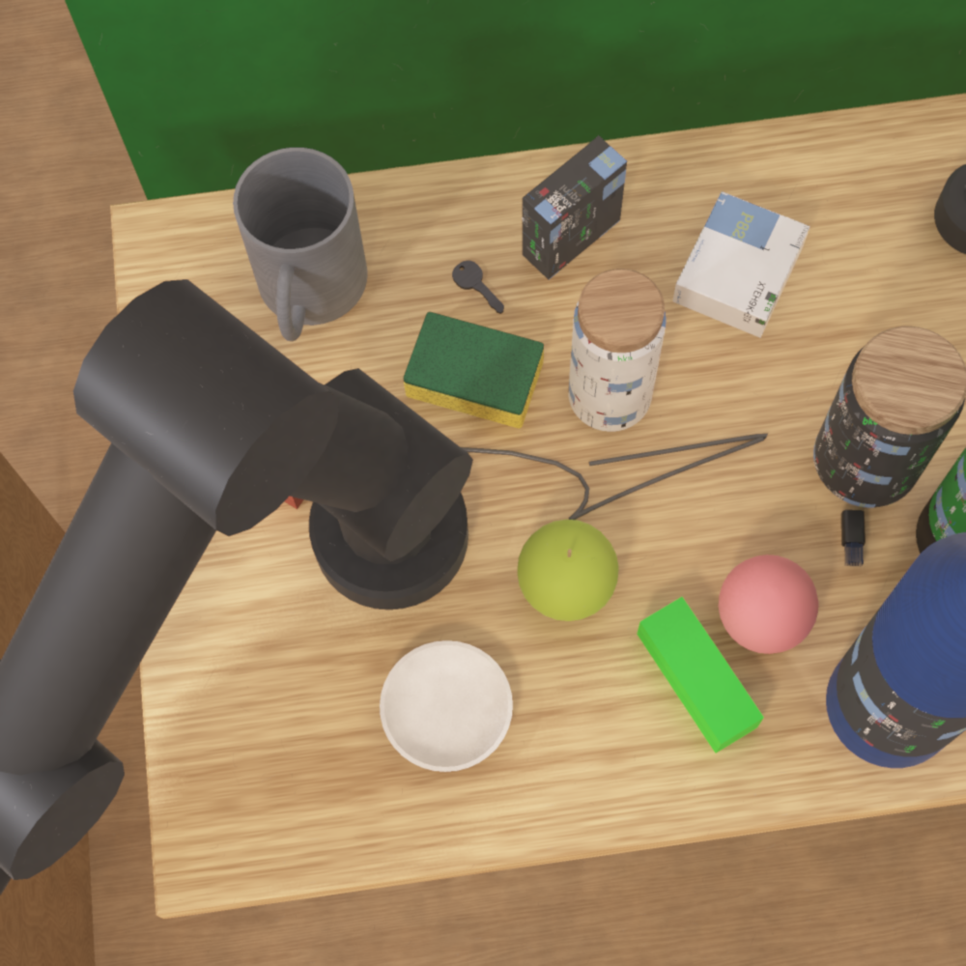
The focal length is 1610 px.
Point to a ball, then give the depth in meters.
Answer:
(768,604), 1.056 meters

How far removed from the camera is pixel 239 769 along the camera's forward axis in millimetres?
1090

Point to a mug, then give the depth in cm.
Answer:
(296, 217), 121.5 cm

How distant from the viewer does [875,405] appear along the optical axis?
1.016 metres

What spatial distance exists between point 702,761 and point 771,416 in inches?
10.22

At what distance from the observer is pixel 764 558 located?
1.078m

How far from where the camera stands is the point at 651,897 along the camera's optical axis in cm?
178.9

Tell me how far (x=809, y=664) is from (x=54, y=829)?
0.516 metres

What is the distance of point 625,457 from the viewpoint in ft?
3.809

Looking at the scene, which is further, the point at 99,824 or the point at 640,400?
the point at 99,824

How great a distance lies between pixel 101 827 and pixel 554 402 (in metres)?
0.926

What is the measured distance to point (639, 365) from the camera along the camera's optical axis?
106.7 cm

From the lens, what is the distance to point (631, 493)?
1153 millimetres

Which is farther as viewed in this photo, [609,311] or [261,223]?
[261,223]

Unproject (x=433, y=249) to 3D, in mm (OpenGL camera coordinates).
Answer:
(-38, 178, -1228)

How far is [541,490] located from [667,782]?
226 millimetres

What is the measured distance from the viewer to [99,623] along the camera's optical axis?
0.799m

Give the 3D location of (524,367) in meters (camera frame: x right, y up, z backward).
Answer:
(0.030, 0.083, -1.157)

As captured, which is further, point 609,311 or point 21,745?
point 609,311
